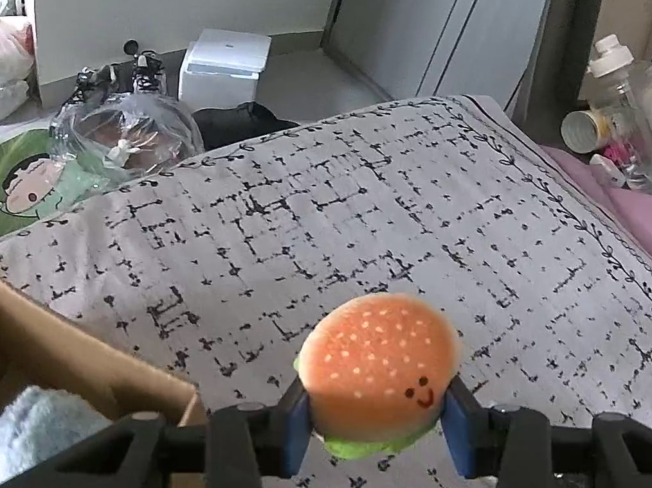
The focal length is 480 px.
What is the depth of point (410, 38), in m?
1.19
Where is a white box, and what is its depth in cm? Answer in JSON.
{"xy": [222, 65], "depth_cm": 101.7}
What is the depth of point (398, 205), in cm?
38.3
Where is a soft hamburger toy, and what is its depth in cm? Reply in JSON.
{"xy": [376, 366], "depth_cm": 13.0}
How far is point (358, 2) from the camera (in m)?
1.27
